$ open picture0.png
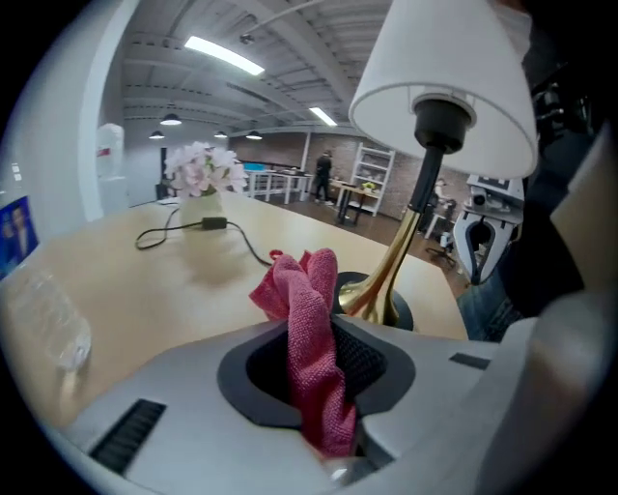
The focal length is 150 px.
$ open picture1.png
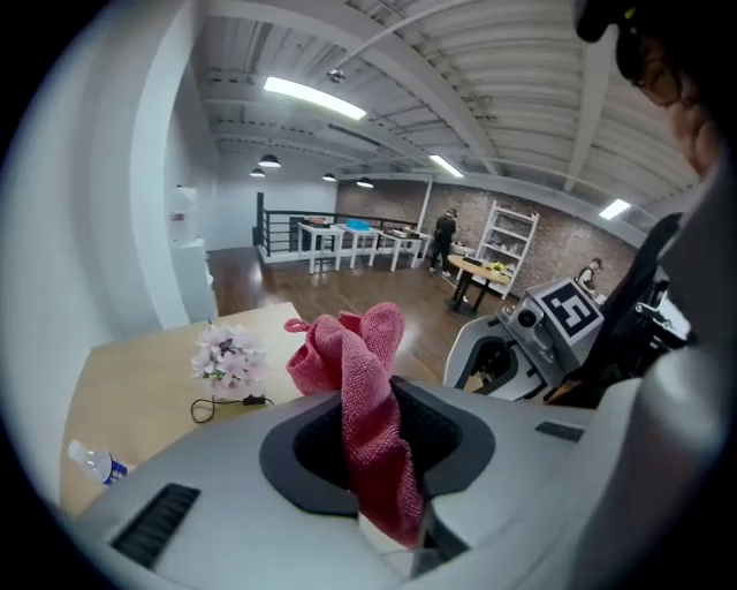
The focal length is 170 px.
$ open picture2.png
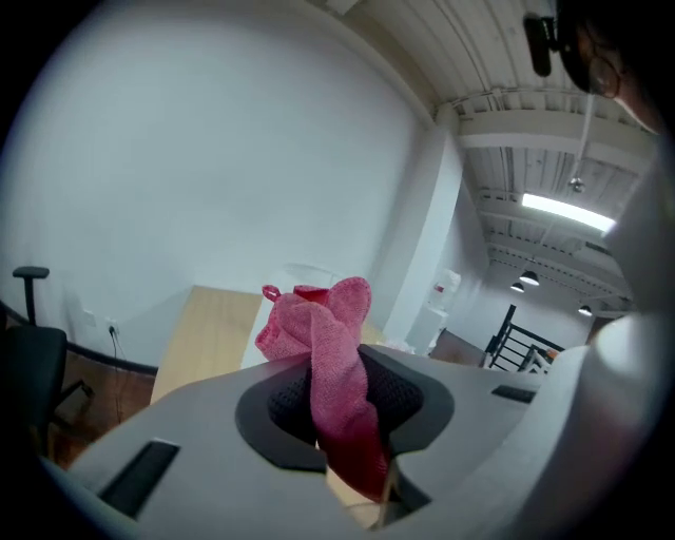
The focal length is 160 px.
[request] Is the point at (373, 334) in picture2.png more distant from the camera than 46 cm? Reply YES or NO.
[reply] YES
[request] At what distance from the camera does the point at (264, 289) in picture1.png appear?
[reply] Approximately 223.1 cm.
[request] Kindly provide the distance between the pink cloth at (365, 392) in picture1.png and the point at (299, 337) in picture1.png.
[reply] Close to 61.8 cm.
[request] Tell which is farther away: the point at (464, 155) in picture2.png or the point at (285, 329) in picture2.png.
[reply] My answer is the point at (464, 155) in picture2.png.
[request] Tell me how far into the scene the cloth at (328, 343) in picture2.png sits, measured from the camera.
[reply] That's 8.6 cm.
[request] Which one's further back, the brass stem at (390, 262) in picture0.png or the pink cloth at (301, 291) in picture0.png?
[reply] The brass stem is further away.
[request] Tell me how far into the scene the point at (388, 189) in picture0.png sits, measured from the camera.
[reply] That's 396.0 cm.
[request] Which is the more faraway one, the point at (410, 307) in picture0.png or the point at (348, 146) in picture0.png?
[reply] That would be the point at (348, 146) in picture0.png.
